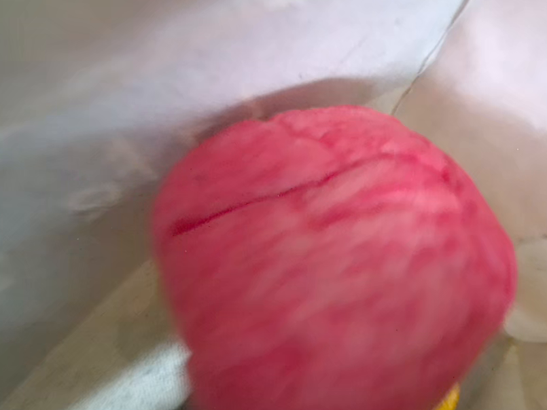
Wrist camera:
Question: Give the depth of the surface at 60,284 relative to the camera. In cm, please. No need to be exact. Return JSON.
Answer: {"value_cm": 10}

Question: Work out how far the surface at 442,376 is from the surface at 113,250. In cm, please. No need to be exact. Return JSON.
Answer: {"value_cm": 7}

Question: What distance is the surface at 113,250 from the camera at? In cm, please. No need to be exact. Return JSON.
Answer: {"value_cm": 10}

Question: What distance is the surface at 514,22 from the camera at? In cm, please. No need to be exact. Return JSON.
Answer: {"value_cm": 8}

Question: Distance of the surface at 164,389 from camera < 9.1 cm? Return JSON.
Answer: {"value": false}

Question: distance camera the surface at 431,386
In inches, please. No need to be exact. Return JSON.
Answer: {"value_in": 3}

